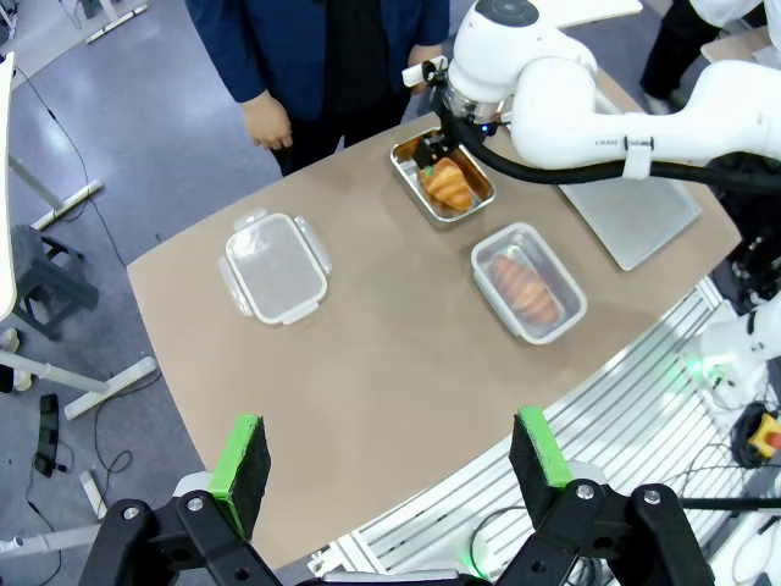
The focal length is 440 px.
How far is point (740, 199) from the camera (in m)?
1.80
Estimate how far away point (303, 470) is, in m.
0.63
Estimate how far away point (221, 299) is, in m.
0.72
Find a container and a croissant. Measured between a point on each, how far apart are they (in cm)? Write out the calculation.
Container: at (519, 241), depth: about 74.2 cm
Croissant: at (443, 180), depth: about 73.2 cm
Gap in the image plane: about 16.7 cm
Depth gap = 74.2 - 73.2 = 1.0 cm
Distance = sqrt(gap in the image plane^2 + depth gap^2) = sqrt(16.7^2 + 1.0^2) = 16.7 cm
